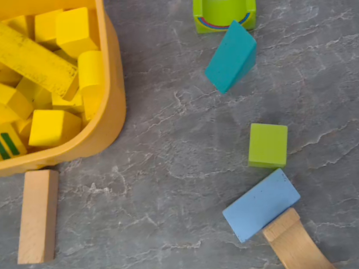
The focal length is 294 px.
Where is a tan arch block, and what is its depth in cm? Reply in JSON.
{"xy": [303, 254], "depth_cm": 23.3}
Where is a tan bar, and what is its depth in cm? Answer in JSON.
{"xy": [37, 215], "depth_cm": 26.0}
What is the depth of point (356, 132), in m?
0.261
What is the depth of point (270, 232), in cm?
22.1
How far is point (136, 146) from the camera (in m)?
0.279
